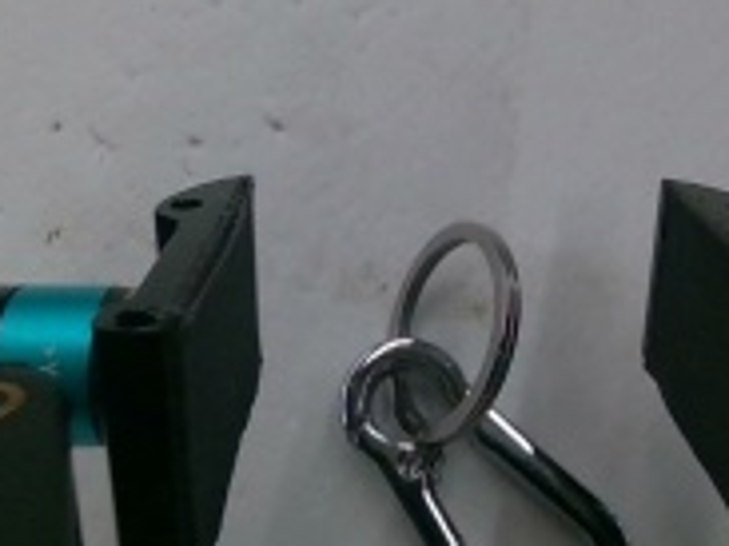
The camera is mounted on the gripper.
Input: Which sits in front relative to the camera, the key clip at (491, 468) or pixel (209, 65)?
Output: Between pixel (209, 65) and the key clip at (491, 468), the nearer to the camera turns out to be the key clip at (491, 468).
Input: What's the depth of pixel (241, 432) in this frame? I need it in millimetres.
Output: Pixel (241, 432) has a depth from the camera of 95 millimetres.
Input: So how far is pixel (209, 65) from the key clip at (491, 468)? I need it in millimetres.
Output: Straight-line distance, pixel (209, 65) to the key clip at (491, 468): 82 millimetres.
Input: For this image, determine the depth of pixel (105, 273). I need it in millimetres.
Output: Relative to the camera, pixel (105, 273) sits at a depth of 140 millimetres.
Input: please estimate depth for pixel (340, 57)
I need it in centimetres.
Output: From where the picture was taken, pixel (340, 57) is about 14.8 centimetres away.
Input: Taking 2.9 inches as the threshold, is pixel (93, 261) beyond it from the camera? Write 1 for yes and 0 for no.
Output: 1
